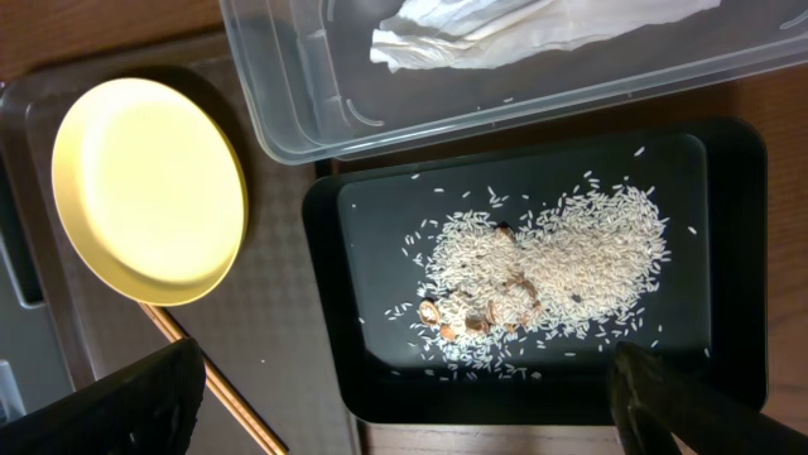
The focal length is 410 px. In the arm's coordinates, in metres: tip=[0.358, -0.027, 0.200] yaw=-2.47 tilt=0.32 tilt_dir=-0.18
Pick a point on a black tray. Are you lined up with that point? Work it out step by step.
Black tray: pixel (731, 253)
Going straight down, the gripper lands at: (463, 220)
Gap right in the picture ≈ 0.167 m
Gap up in the picture ≈ -0.012 m
Picture right, in the arm's axes = (cos(yaw), sin(yaw)) = (cos(-2.47), sin(-2.47)) = (-0.783, -0.622)
Picture up, in the arm's axes = (-sin(yaw), cos(yaw)) = (0.622, -0.783)
Move = gap right × picture right + gap up × picture up = 0.167 × (-0.783, -0.622) + (-0.012) × (0.622, -0.783) = (-0.138, -0.094) m
New position = tip + move = (0.358, -0.027) + (-0.138, -0.094) = (0.220, -0.121) m
Distance to move = √((-0.138)² + (-0.094)²) = 0.167 m
Lined up (within 0.02 m)? 0.167 ≥ 0.02, so no
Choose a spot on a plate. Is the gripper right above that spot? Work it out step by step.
Plate: pixel (144, 190)
Going straight down, the gripper lands at: (463, 220)
Gap right in the picture ≈ -0.271 m
Gap up in the picture ≈ 0.015 m
Picture right, in the arm's axes = (cos(yaw), sin(yaw)) = (cos(-2.47), sin(-2.47)) = (-0.783, -0.622)
Picture up, in the arm's axes = (-sin(yaw), cos(yaw)) = (0.622, -0.783)
Move = gap right × picture right + gap up × picture up = -0.271 × (-0.783, -0.622) + 0.015 × (0.622, -0.783) = (0.222, 0.157) m
New position = tip + move = (0.358, -0.027) + (0.222, 0.157) = (0.580, 0.130) m
Distance to move = √(0.222² + 0.157²) = 0.272 m
Lined up (within 0.02 m)? 0.272 ≥ 0.02, so no
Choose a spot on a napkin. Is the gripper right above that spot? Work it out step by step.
Napkin: pixel (506, 30)
Going straight down, the gripper lands at: (463, 220)
Gap right in the picture ≈ 0.024 m
Gap up in the picture ≈ 0.120 m
Picture right, in the arm's axes = (cos(yaw), sin(yaw)) = (cos(-2.47), sin(-2.47)) = (-0.783, -0.622)
Picture up, in the arm's axes = (-sin(yaw), cos(yaw)) = (0.622, -0.783)
Move = gap right × picture right + gap up × picture up = 0.024 × (-0.783, -0.622) + 0.120 × (0.622, -0.783) = (0.056, -0.109) m
New position = tip + move = (0.358, -0.027) + (0.056, -0.109) = (0.414, -0.136) m
Distance to move = √(0.056² + (-0.109)²) = 0.123 m
Lined up (within 0.02 m)? 0.123 ≥ 0.02, so no
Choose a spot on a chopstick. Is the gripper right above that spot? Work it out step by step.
Chopstick: pixel (222, 392)
Going straight down, the gripper lands at: (463, 220)
Gap right in the picture ≈ -0.216 m
Gap up in the picture ≈ -0.172 m
Picture right, in the arm's axes = (cos(yaw), sin(yaw)) = (cos(-2.47), sin(-2.47)) = (-0.783, -0.622)
Picture up, in the arm's axes = (-sin(yaw), cos(yaw)) = (0.622, -0.783)
Move = gap right × picture right + gap up × picture up = -0.216 × (-0.783, -0.622) + (-0.172) × (0.622, -0.783) = (0.062, 0.269) m
New position = tip + move = (0.358, -0.027) + (0.062, 0.269) = (0.420, 0.242) m
Distance to move = √(0.062² + 0.269²) = 0.276 m
Lined up (within 0.02 m)? 0.276 ≥ 0.02, so no
